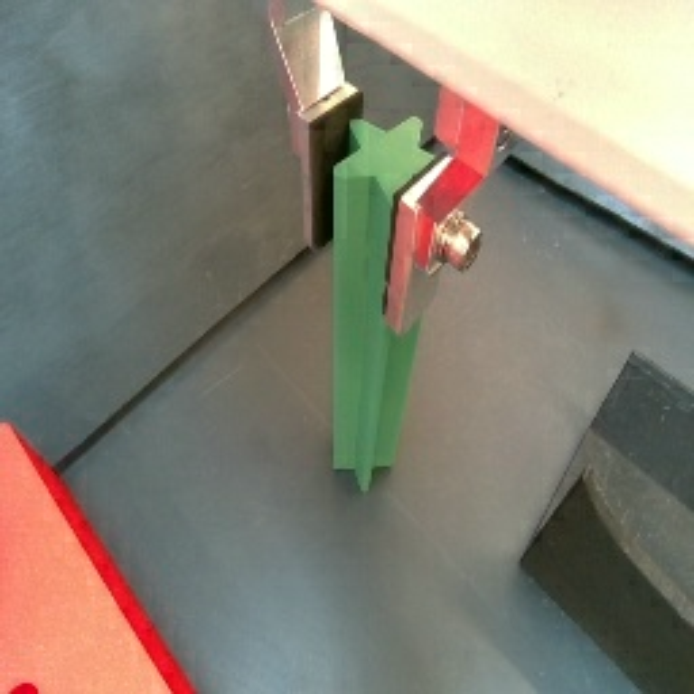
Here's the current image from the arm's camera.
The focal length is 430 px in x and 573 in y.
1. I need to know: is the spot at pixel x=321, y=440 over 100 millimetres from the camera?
yes
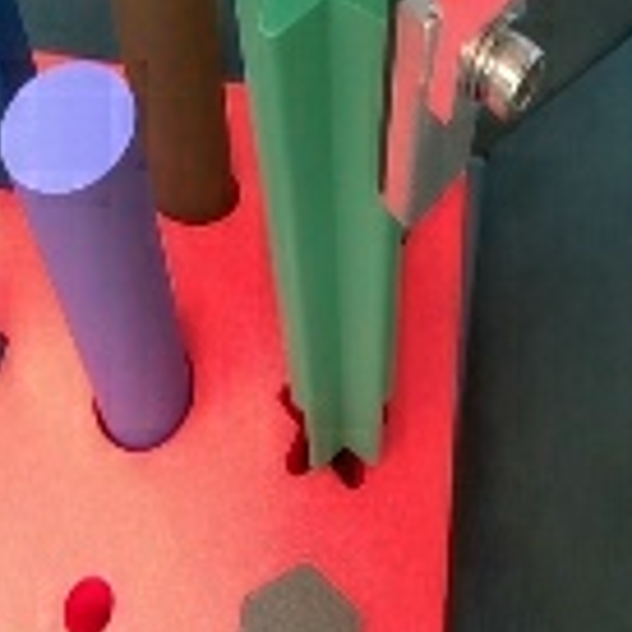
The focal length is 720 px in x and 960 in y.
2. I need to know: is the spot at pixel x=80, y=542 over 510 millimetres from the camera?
no
